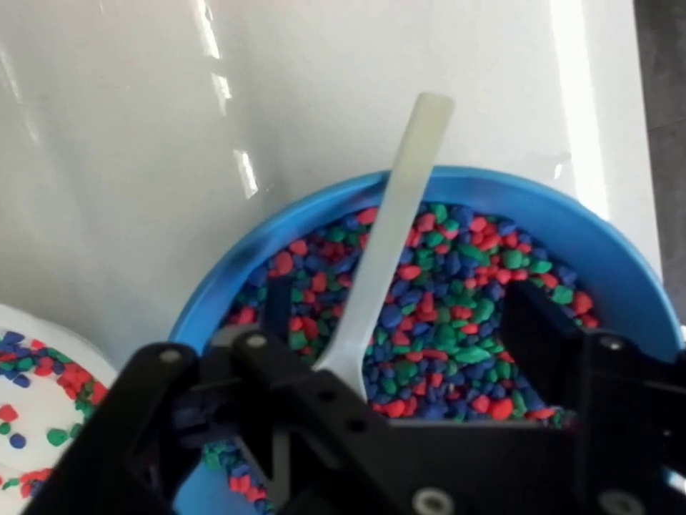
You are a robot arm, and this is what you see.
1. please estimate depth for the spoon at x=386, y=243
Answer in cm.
Somewhere near 15.9 centimeters.
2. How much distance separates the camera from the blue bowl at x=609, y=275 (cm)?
17.4 centimeters or so.
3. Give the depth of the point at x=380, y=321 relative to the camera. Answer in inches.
Roughly 7.6 inches.
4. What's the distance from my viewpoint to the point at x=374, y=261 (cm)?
The point at x=374, y=261 sits about 16.2 centimeters away.
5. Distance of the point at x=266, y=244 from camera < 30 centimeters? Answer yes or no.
yes
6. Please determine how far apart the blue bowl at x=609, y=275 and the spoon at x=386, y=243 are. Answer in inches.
2.9 inches
